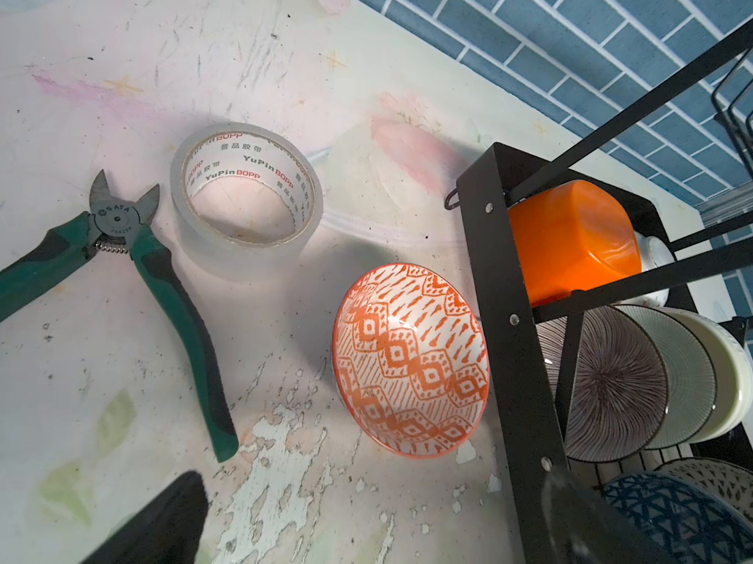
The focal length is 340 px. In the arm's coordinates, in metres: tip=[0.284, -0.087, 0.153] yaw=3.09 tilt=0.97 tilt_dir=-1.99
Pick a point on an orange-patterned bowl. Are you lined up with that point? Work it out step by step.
Orange-patterned bowl: pixel (409, 349)
Going straight down, the gripper lands at: (258, 465)
Offset right in the picture ≈ 0.104 m
Offset up in the picture ≈ 0.074 m
Picture right, in the arm's axes = (cos(yaw), sin(yaw)) = (cos(3.09), sin(3.09)) = (-0.999, 0.052)
Picture up, in the arm's axes = (-sin(yaw), cos(yaw)) = (-0.052, -0.999)
Move = offset right × picture right + offset up × picture up = 0.104 × (-0.999, 0.052) + 0.074 × (-0.052, -0.999) = (-0.108, -0.069) m
Goal = tip + move = (0.284, -0.087) + (-0.108, -0.069) = (0.176, -0.156) m
Distance to move = √((-0.108)² + (-0.069)²) = 0.128 m
Lined up (within 0.02 m)? 0.128 ≥ 0.02, so no
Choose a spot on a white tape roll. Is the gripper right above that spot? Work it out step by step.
White tape roll: pixel (231, 150)
Going straight down, the gripper lands at: (258, 465)
Offset right in the picture ≈ -0.047 m
Offset up in the picture ≈ 0.188 m
Picture right, in the arm's axes = (cos(yaw), sin(yaw)) = (cos(3.09), sin(3.09)) = (-0.999, 0.052)
Picture up, in the arm's axes = (-sin(yaw), cos(yaw)) = (-0.052, -0.999)
Move = offset right × picture right + offset up × picture up = -0.047 × (-0.999, 0.052) + 0.188 × (-0.052, -0.999) = (0.037, -0.190) m
Goal = tip + move = (0.284, -0.087) + (0.037, -0.190) = (0.321, -0.277) m
Distance to move = √(0.037² + (-0.190)²) = 0.194 m
Lined up (within 0.02 m)? 0.194 ≥ 0.02, so no
